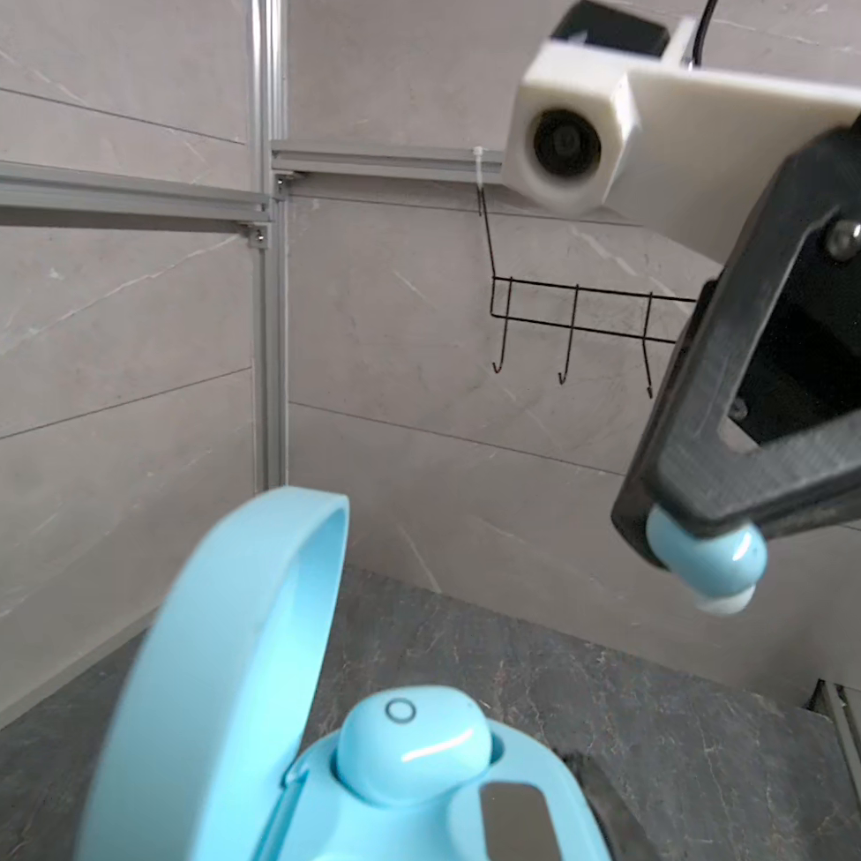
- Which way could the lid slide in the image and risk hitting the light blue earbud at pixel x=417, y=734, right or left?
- right
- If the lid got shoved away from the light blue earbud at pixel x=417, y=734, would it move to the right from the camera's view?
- no
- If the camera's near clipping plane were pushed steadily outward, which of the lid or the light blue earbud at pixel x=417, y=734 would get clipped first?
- the lid
